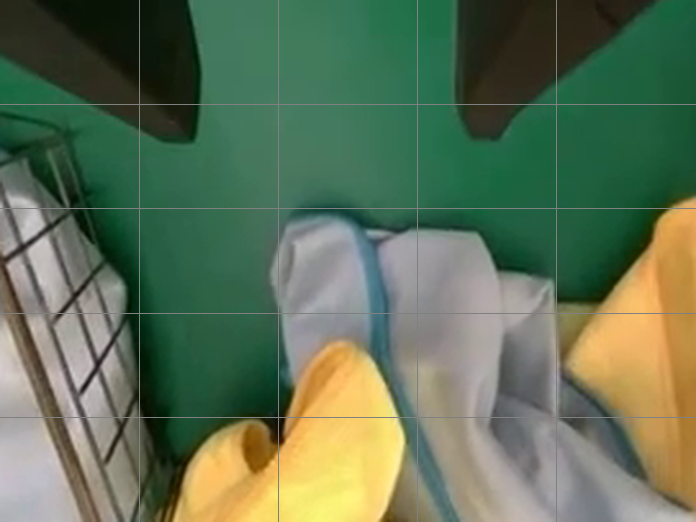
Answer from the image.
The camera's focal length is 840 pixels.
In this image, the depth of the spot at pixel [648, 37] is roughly 324 millimeters.
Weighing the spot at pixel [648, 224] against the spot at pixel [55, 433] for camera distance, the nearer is the spot at pixel [55, 433].
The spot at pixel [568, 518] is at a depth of 313 millimeters.
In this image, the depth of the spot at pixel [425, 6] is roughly 328 millimeters.
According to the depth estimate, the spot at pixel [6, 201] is 304 millimeters from the camera.
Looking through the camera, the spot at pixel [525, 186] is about 345 millimeters away.
